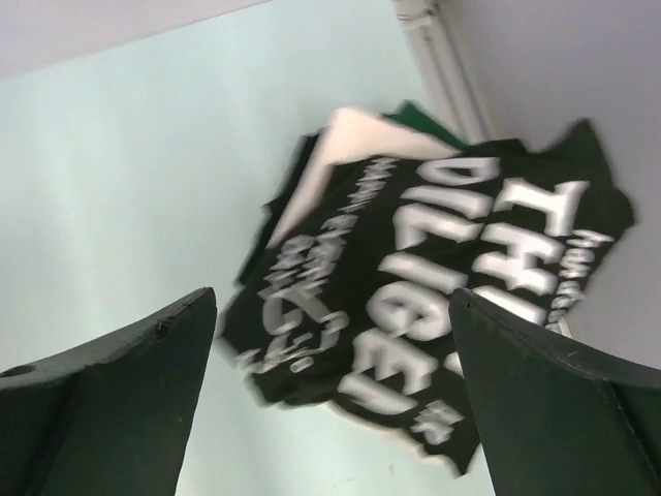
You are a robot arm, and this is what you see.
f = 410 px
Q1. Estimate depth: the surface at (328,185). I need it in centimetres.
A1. It's roughly 31 centimetres from the lens.

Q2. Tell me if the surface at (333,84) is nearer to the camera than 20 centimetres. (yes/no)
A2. no

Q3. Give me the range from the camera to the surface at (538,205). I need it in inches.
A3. Roughly 9 inches from the viewpoint.

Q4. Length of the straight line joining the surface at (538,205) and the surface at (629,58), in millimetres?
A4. That's roughly 150 millimetres.

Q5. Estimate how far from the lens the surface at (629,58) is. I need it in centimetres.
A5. Maybe 29 centimetres.

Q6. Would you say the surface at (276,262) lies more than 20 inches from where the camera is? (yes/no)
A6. no

